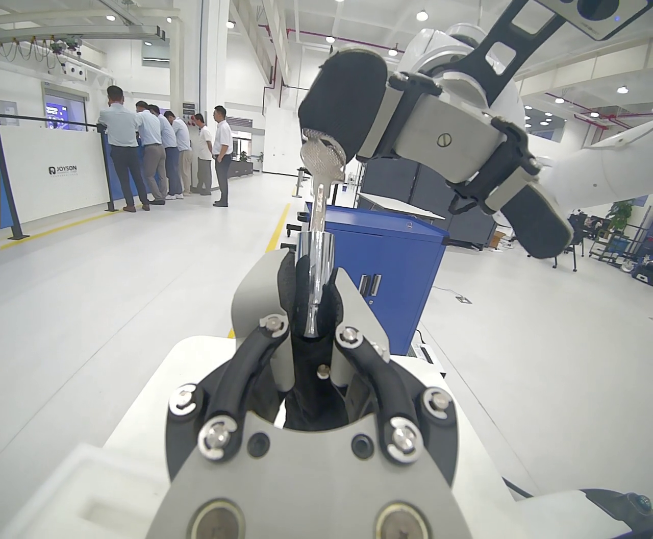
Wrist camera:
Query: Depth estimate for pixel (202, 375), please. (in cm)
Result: Somewhere near 46.5 cm.
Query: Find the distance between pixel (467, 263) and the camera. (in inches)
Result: About 140.1 in.
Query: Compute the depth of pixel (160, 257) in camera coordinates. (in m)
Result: Around 2.335 m.
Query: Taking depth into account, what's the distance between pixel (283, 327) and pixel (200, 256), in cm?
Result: Roughly 263.6 cm in a straight line.
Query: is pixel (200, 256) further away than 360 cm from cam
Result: nope
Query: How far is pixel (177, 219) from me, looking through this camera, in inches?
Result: 138.8 in, roughly.
